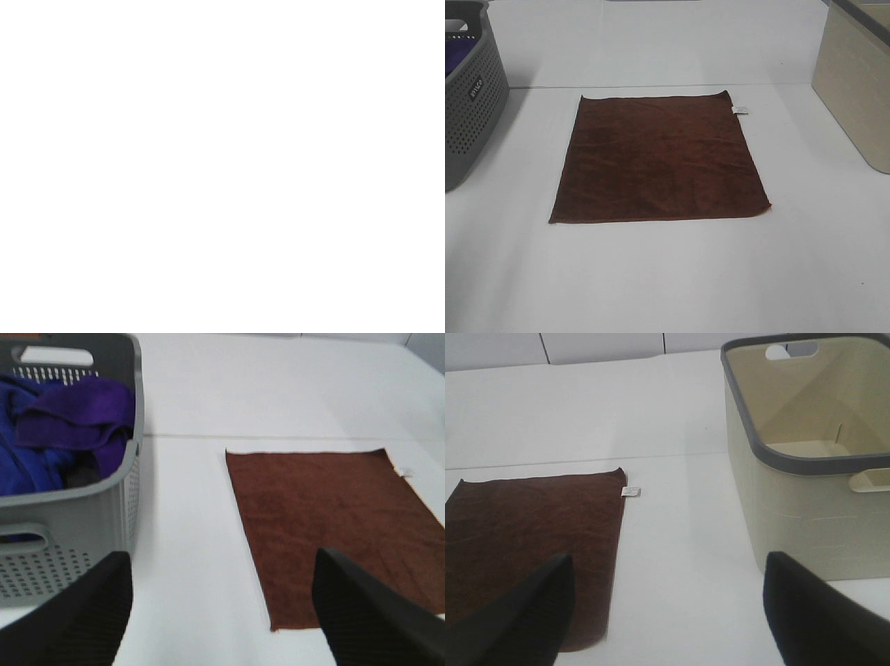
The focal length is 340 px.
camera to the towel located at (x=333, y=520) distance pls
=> About 0.546 metres.
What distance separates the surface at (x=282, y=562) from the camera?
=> About 0.477 metres.
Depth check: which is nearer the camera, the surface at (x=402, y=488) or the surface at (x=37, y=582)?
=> The surface at (x=37, y=582).
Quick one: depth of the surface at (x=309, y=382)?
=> About 0.893 metres.
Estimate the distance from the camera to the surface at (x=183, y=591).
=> About 0.429 metres.
